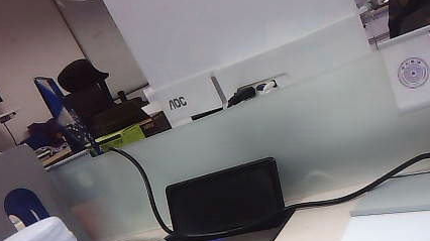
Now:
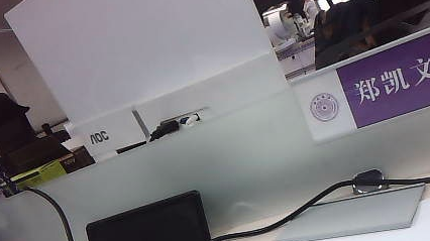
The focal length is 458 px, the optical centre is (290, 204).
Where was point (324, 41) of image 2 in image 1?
[399, 9]
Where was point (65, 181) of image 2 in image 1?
[145, 144]
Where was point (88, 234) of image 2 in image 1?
[167, 195]
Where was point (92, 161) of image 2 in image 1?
[168, 127]
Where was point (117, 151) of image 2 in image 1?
[193, 117]
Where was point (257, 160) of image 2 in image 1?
[336, 128]
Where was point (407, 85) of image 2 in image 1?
out of view
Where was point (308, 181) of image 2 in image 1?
[388, 151]
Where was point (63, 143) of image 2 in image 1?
[142, 108]
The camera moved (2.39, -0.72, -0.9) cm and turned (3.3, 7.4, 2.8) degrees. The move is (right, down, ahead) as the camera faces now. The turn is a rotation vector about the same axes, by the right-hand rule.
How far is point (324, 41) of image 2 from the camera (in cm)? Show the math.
In image 1: (399, 9)
Lens distortion: small
Corrected for the turn = (399, 9) rotated by (-3.3, -7.4, -2.8) degrees = (328, 40)
Shift in x = 328 - 324 = 4 px, too small to triangulate
Depth ≈ 288.1 cm
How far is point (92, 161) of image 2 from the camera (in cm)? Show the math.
In image 1: (168, 127)
Lens distortion: small
Corrected for the turn = (168, 127) rotated by (-3.3, -7.4, -2.8) degrees = (100, 159)
Shift in x = 100 - 92 = 8 px, too small to triangulate
Depth ≈ 108.5 cm
